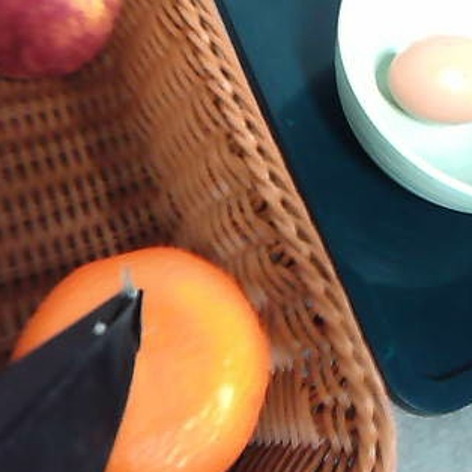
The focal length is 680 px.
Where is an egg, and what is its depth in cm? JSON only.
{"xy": [448, 78], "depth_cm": 32.6}
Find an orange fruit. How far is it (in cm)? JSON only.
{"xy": [202, 369], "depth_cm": 19.7}
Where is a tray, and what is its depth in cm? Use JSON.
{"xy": [418, 263], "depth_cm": 31.1}
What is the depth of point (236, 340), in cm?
20.5
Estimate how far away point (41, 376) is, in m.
0.09
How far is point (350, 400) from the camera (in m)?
0.21
